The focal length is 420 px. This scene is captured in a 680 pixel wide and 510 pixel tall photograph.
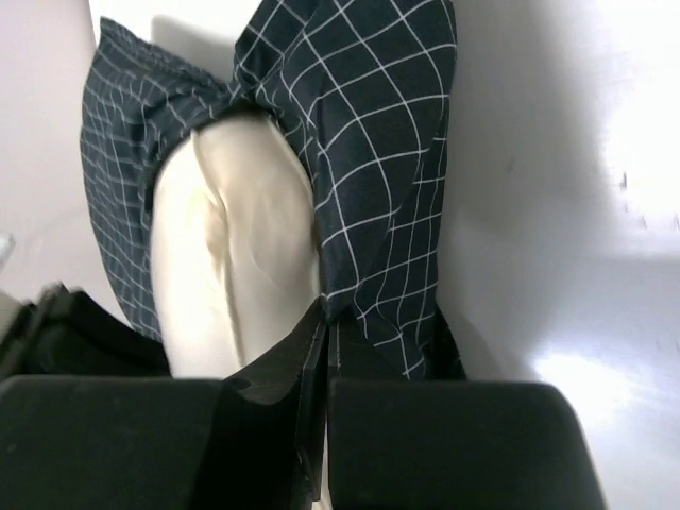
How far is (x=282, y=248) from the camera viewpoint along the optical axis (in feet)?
0.591

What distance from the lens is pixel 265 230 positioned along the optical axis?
7.07 inches

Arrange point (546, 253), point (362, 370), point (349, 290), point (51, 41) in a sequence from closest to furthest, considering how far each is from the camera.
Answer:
point (362, 370) → point (349, 290) → point (546, 253) → point (51, 41)

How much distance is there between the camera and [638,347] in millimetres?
161

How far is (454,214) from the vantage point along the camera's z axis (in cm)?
21.5

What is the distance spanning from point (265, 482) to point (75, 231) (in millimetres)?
819

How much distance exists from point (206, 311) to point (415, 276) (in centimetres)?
9.2

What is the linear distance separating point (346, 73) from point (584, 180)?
0.336 ft

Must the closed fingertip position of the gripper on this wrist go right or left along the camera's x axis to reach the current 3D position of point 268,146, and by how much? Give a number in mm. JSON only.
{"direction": "left", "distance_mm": 31}

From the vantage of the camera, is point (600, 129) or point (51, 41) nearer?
point (600, 129)

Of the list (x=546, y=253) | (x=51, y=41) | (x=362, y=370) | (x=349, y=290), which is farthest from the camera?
(x=51, y=41)

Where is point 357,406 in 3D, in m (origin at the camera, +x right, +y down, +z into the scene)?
(0.001, 0.012, 0.032)

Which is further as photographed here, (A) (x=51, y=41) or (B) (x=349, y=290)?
(A) (x=51, y=41)

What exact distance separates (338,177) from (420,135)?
0.113 ft

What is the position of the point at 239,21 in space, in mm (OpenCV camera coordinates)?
(-90, -188, 338)

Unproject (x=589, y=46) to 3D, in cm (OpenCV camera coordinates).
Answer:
(9.0, -7.8, 15.5)

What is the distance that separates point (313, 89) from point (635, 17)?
11.5 centimetres

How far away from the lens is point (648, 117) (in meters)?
0.145

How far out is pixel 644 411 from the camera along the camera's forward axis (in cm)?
16.3

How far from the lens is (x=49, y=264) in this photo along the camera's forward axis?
0.701 meters

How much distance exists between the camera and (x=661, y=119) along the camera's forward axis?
0.469ft

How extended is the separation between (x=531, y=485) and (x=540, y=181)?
0.562ft

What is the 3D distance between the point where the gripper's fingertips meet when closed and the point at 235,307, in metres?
0.050

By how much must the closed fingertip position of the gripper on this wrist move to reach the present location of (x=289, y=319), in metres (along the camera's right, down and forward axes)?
(-0.020, 0.010, 0.033)

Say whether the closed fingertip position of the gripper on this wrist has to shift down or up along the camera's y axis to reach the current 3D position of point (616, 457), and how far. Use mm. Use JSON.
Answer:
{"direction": "down", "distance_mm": 67}

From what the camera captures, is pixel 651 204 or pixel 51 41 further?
pixel 51 41

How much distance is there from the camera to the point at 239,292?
0.176 m
